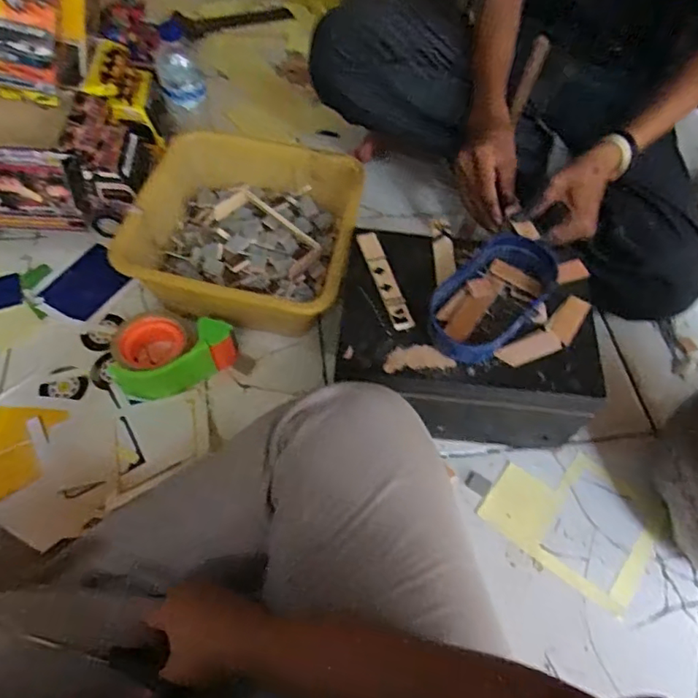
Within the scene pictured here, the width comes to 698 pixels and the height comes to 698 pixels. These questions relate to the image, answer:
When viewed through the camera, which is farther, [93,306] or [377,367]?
[93,306]

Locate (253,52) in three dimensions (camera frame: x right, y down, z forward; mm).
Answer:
(-193, -601, 1105)

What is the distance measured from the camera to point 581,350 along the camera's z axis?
0.578 metres

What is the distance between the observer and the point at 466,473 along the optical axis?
64.6 cm

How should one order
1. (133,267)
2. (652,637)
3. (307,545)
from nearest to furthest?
(307,545) → (652,637) → (133,267)

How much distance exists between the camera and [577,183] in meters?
0.645

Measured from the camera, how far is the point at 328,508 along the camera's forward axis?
42.4 centimetres

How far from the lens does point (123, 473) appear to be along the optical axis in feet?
2.029

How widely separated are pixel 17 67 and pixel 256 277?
0.358 metres

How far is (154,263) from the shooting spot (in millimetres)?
697

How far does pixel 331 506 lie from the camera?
1.390ft

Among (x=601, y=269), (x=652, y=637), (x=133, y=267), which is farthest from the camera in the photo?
(x=601, y=269)

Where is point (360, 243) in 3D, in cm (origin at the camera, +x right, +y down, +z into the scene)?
(1.3, -12.4, 64.4)

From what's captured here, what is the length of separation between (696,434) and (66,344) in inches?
29.27

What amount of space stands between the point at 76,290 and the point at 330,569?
560mm

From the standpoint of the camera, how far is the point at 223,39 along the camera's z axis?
1.115 m

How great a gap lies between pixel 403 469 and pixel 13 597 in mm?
334

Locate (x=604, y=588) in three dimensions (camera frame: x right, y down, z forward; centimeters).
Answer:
(27.3, 25.5, 58.3)

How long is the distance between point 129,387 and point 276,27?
2.862ft

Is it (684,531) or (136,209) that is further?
(136,209)

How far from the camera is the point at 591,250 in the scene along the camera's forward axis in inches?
29.35

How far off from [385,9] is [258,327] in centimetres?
45.1

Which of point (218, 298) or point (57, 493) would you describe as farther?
point (218, 298)
